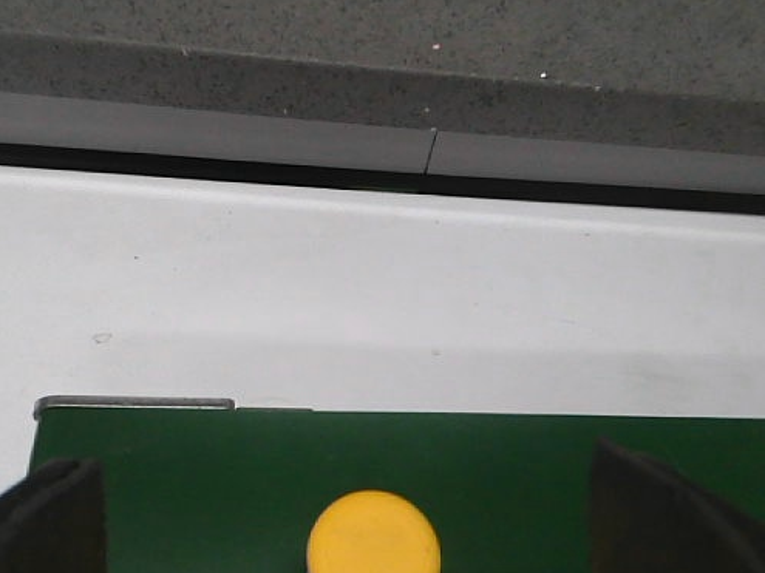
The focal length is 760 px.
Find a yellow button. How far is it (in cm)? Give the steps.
Position in the image: (373, 549)
Edge pixels: (308, 558), (439, 558)
Apparent size = 439 - 308 = 131 px
Physical size: about 3.9 cm
Distance = focal length * physical size / apparent size = 760 * 3.9 / 131 = 22.6 cm
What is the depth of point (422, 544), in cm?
22.8
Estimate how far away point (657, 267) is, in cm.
46.6
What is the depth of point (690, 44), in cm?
42.9
